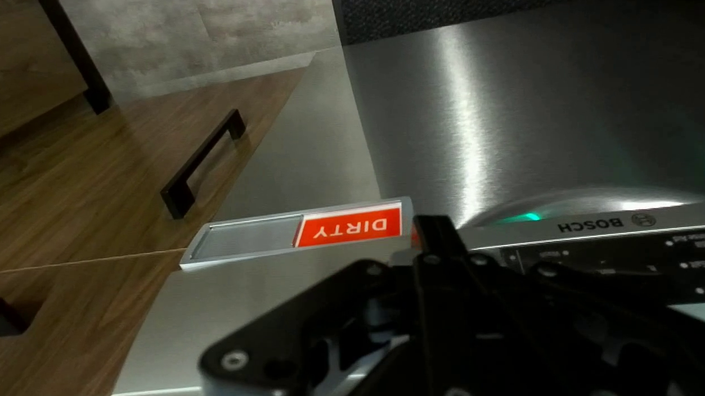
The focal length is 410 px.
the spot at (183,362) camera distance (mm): 235
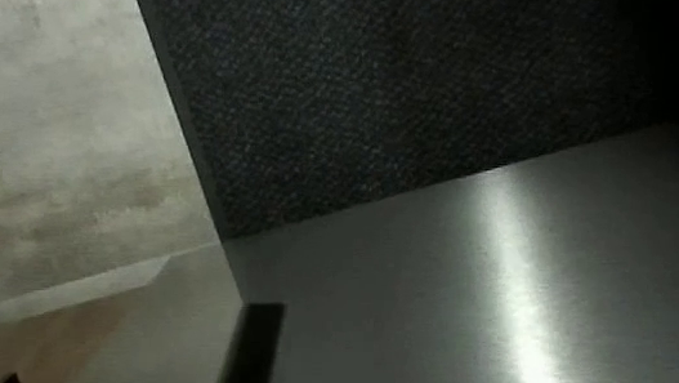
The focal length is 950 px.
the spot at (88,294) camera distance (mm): 1204
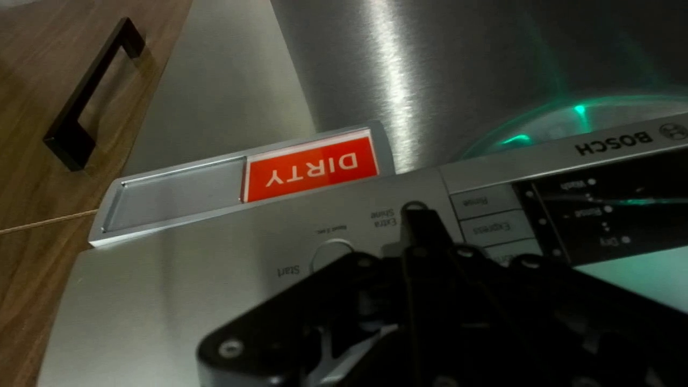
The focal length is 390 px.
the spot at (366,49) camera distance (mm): 327
